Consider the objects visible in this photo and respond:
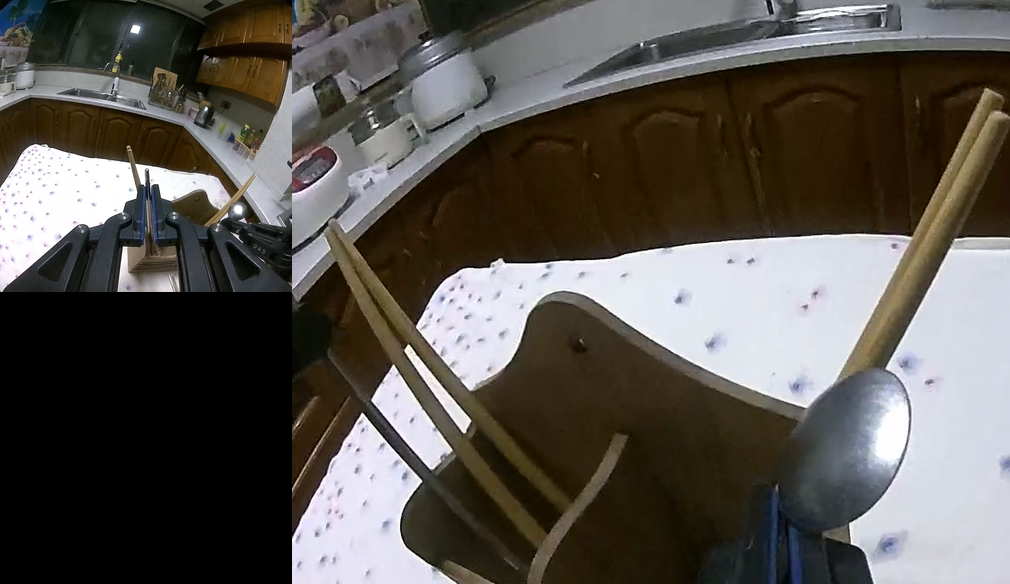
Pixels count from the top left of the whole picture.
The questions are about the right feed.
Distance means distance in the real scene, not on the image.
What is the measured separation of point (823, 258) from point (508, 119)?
1.13 metres

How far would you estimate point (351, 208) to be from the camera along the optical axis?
1.20m

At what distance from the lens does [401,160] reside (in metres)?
1.40

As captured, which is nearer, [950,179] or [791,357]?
[950,179]

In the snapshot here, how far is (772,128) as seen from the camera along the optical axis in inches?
42.57

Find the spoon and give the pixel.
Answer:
(853, 450)

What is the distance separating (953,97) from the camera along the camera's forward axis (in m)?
0.87

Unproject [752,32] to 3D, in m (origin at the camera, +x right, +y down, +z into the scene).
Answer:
(0.227, -0.687, 1.244)

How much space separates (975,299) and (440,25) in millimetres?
2336

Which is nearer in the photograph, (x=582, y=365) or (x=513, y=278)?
(x=582, y=365)

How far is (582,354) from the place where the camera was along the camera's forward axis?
0.505ft

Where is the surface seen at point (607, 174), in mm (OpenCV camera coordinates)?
(-115, -298, 1314)

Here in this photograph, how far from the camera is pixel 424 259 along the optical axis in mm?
1216

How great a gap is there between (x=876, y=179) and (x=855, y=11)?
0.53 m

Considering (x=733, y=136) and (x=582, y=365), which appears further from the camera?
(x=733, y=136)

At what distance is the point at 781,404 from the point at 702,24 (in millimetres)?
1618

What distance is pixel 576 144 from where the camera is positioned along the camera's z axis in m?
1.29

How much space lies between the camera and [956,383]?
0.28 meters
